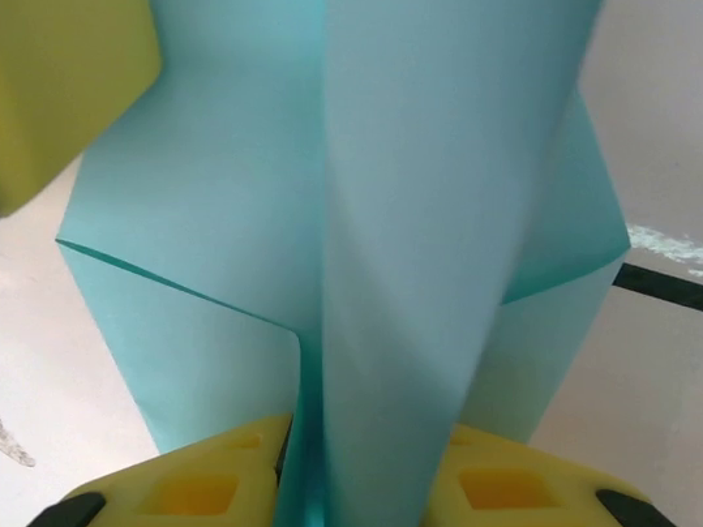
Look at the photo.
(1) Between point (579, 485) and point (163, 47), which is further from where the shot was taken?
Solution: point (163, 47)
(2) Point (281, 45) is how far from the camera in centimetres? No need to be exact.
Solution: 8 centimetres
(3) Tell me the distance from the camera to point (575, 381). (Unit: centimetres) No need to be exact.
Solution: 9 centimetres
(4) Check: point (260, 264) nearer than 20 centimetres to camera?
Solution: yep
(5) Given 20 centimetres, is point (154, 163) nearer the camera than that?
Solution: yep
(6) how far away is point (579, 485) from point (163, 47)
(Unit: centimetres) No need to be exact.
Solution: 9 centimetres
(7) Estimate how far point (281, 45) lies from point (260, 264) in the physical scene. (Unit: centimetres) No need to be exact.
Solution: 4 centimetres
